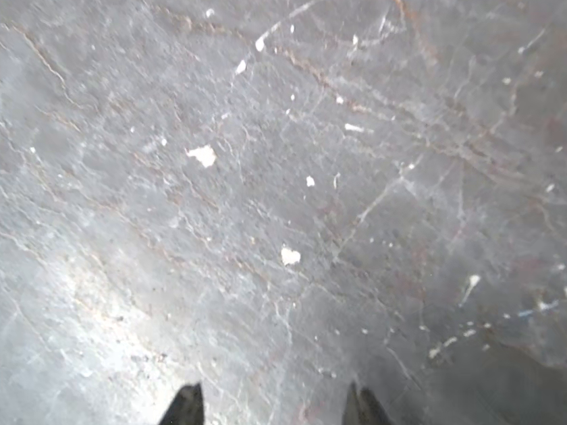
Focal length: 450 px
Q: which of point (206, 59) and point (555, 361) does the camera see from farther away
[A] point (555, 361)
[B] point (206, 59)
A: B
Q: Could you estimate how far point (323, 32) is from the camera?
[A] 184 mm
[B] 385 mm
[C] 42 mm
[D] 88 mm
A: A
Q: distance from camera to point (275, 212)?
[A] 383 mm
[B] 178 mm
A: B
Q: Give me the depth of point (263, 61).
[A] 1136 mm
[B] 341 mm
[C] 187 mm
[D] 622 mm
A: C
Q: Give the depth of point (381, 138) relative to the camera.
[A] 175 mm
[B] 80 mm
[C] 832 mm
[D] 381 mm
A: A
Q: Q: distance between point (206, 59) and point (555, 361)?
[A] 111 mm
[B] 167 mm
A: B
